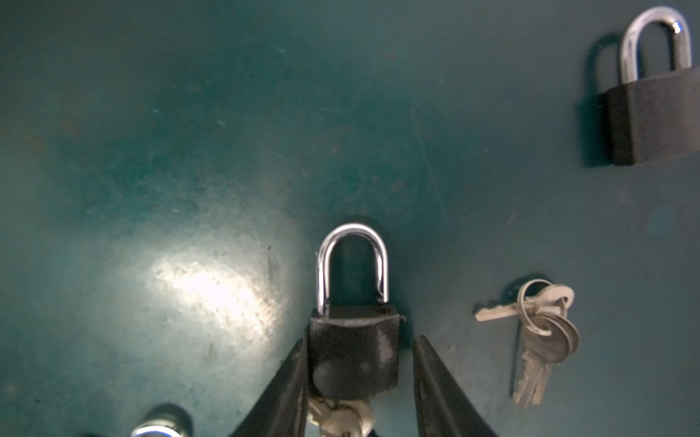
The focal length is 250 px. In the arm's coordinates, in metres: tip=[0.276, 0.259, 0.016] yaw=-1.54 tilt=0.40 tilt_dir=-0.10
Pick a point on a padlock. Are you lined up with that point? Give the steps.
Padlock: at (353, 333)
Where the gripper would land: (360, 351)
Gap right in the image ≈ -0.003 m
Gap up in the image ≈ 0.013 m
Image right, in the arm's axes = (cos(yaw), sin(yaw)) = (cos(-1.54), sin(-1.54)) = (0.031, -1.000)
Image up, in the arm's axes = (-sin(yaw), cos(yaw)) = (1.000, 0.031)
Move = gap right × image right + gap up × image up = -0.003 × (0.031, -1.000) + 0.013 × (1.000, 0.031) = (0.013, 0.003) m
Goal = tip + move = (0.276, 0.259) + (0.013, 0.003) = (0.289, 0.262) m
Distance to move = √(0.013² + 0.003²) = 0.013 m
Lined up (within 0.02 m)? 0.013 < 0.02, so yes
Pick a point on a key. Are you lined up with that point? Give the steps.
Key: at (548, 349)
Where the gripper would land: (360, 351)
Gap right in the image ≈ 0.075 m
Gap up in the image ≈ -0.002 m
Image right, in the arm's axes = (cos(yaw), sin(yaw)) = (cos(-1.54), sin(-1.54)) = (0.031, -1.000)
Image up, in the arm's axes = (-sin(yaw), cos(yaw)) = (1.000, 0.031)
Move = gap right × image right + gap up × image up = 0.075 × (0.031, -1.000) + (-0.002) × (1.000, 0.031) = (0.000, -0.075) m
Goal = tip + move = (0.276, 0.259) + (0.000, -0.075) = (0.276, 0.184) m
Distance to move = √(0.000² + (-0.075)²) = 0.075 m
Lined up (within 0.02 m)? 0.075 ≥ 0.02, so no
